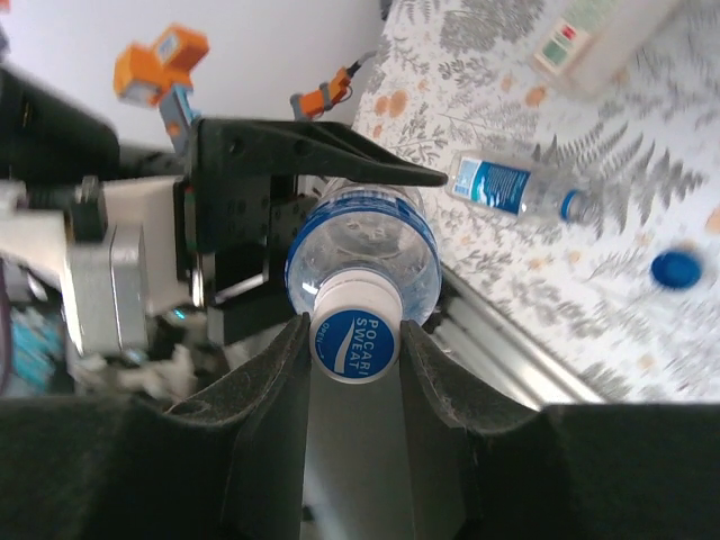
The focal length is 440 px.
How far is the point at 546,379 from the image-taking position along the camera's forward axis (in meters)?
0.43

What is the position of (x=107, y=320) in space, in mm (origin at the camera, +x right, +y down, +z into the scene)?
(-91, 18, 156)

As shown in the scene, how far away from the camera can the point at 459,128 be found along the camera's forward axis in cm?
54.1

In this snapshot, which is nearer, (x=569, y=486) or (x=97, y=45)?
(x=569, y=486)

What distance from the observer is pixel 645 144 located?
14.38 inches

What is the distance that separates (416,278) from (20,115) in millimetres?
181

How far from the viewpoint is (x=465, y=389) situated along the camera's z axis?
0.284 ft

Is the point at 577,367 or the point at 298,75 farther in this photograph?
the point at 298,75

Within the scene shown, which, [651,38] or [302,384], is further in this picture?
[651,38]

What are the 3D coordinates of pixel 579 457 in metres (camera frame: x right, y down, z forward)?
(0.016, 0.014, 0.033)

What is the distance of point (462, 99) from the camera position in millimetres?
538

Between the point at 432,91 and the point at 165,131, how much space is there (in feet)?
1.33

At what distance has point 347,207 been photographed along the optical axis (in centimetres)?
17.4

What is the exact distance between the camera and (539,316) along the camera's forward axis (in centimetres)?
43.6

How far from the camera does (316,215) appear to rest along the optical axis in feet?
0.59

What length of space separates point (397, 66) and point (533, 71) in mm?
247

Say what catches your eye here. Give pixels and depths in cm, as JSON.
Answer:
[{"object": "blue cap", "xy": [357, 329], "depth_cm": 13.2}]

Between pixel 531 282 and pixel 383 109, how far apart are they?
37.1cm
